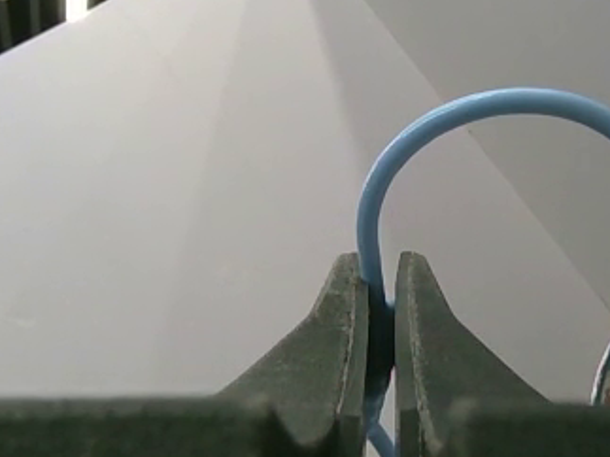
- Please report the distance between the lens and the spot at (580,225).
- Approx. 101.6 cm.
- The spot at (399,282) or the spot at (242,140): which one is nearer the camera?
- The spot at (399,282).
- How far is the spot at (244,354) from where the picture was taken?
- Approx. 93.5 cm.
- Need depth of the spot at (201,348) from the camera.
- Approx. 92.4 cm.
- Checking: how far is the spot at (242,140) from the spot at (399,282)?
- Approx. 88.1 cm.
